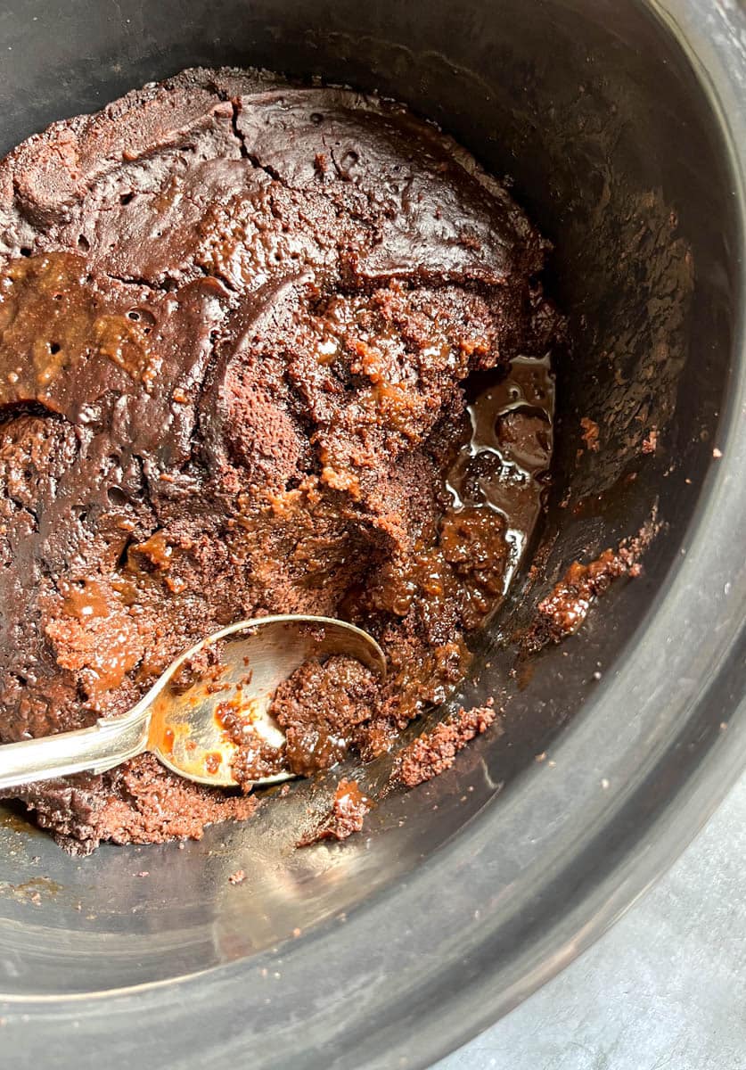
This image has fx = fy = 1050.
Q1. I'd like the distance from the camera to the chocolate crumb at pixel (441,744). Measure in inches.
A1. The chocolate crumb at pixel (441,744) sits about 11.0 in away.

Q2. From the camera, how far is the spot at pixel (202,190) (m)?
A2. That's 0.292 m.

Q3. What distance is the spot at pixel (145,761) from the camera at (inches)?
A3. I'd say 11.7 in.

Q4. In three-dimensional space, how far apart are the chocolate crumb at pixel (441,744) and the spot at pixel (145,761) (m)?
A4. About 0.085 m.

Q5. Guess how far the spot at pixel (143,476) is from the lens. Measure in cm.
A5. The camera is 27.9 cm from the spot at pixel (143,476).

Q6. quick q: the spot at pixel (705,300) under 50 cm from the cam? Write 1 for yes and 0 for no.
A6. 1

